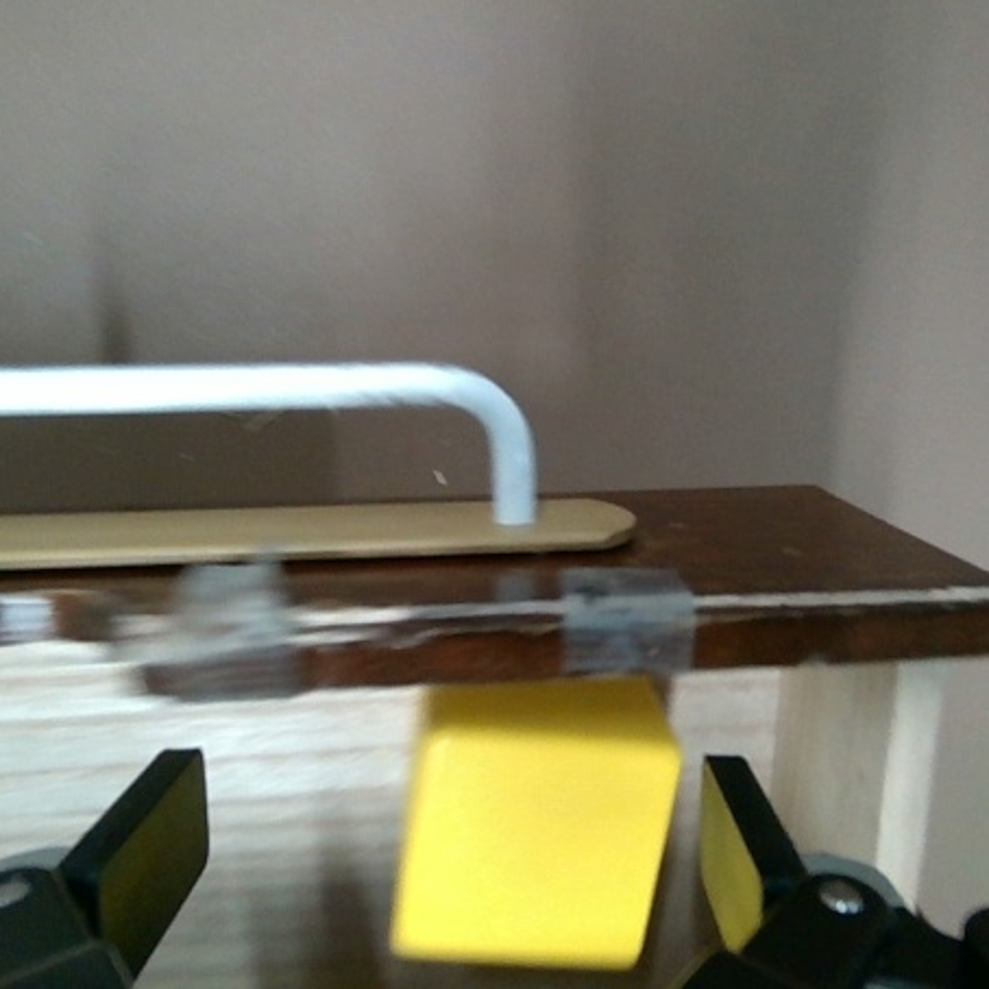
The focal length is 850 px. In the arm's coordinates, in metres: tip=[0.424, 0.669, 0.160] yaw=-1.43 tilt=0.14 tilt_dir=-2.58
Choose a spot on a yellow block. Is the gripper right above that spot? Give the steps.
Yellow block: at (534, 850)
Where the gripper would land: (461, 776)
Gap right in the image ≈ 0.014 m
Gap up in the image ≈ -0.016 m
Image right, in the arm's axes = (cos(yaw), sin(yaw)) = (cos(-1.43), sin(-1.43)) = (0.140, -0.990)
Image up, in the arm's axes = (-sin(yaw), cos(yaw)) = (0.990, 0.140)
Move = gap right * image right + gap up * image up = 0.014 * (0.140, -0.990) + (-0.016) * (0.990, 0.140) = (-0.014, -0.016) m
Target = tip + move = (0.424, 0.669) + (-0.014, -0.016) = (0.410, 0.653) m
Distance to move = sqrt((-0.014)^2 + (-0.016)^2) = 0.021 m
Lined up (within 0.02 m)? 0.021 >= 0.02, so no
